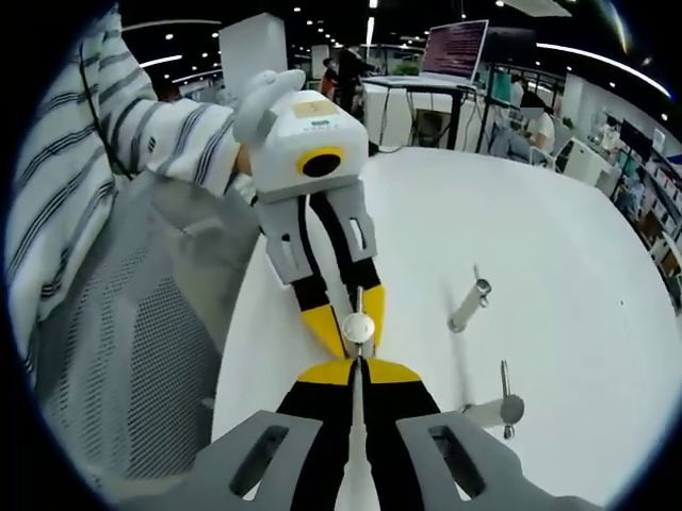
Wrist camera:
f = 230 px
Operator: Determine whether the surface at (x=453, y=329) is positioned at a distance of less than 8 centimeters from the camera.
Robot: no
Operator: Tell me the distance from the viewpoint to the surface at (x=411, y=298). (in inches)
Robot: 8.3 inches
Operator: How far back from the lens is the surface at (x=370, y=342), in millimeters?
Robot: 131 millimeters
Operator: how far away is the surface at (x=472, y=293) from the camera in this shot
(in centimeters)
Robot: 15.1 centimeters
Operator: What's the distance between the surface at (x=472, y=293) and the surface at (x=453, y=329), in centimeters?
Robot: 5.2 centimeters
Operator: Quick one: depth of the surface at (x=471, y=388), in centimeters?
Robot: 14.7 centimeters
